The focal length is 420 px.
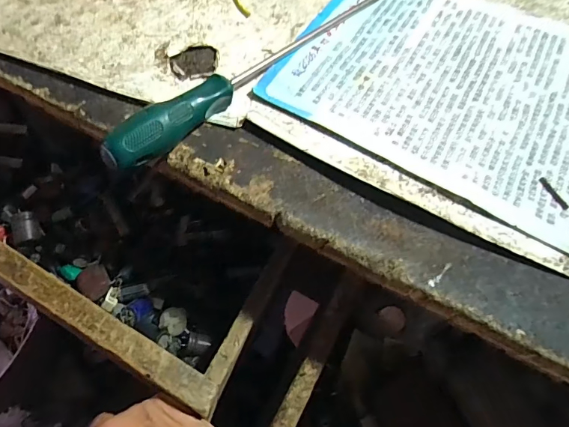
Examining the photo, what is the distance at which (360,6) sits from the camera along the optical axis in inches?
13.84

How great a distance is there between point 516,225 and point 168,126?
214mm

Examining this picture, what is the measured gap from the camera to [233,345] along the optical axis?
30.0 centimetres

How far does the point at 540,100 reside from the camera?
0.33m

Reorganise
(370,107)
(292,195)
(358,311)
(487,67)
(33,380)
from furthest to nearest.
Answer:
1. (33,380)
2. (358,311)
3. (487,67)
4. (370,107)
5. (292,195)

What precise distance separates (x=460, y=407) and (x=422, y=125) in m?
0.22

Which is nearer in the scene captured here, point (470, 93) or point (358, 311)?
point (470, 93)

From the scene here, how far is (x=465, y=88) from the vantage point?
32.1 centimetres

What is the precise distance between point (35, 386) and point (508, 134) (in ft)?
3.26

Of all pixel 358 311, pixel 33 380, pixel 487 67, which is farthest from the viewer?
pixel 33 380

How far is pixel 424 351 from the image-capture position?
14.46 inches

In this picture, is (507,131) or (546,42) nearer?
(507,131)

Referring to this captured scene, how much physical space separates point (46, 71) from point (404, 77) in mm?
265

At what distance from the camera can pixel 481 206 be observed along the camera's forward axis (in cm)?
27.6

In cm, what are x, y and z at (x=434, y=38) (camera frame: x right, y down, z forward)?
(11.7, -14.0, 34.3)

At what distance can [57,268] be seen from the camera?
332 mm

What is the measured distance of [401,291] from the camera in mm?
256

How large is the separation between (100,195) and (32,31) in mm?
143

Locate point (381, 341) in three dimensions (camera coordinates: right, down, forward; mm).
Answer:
(77, 104, 380)

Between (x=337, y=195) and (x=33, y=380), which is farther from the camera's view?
(x=33, y=380)

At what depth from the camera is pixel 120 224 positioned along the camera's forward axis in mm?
349

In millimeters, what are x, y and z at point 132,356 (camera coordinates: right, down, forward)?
(-101, 93, 273)

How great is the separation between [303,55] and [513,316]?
0.694 ft
